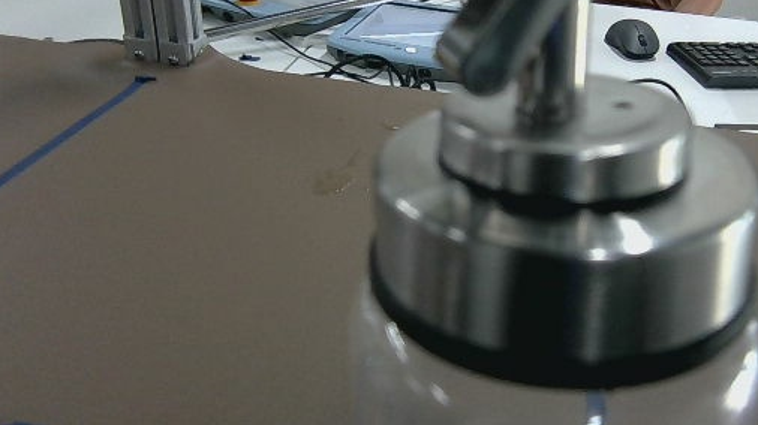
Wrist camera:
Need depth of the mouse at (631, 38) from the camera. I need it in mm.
The mouse at (631, 38) sits about 1047 millimetres away.

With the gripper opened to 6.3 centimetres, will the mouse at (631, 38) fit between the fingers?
nope

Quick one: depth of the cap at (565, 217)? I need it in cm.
Roughly 19.4 centimetres from the viewpoint.

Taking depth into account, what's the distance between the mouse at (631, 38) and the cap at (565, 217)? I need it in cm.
Looks like 89.8 centimetres.

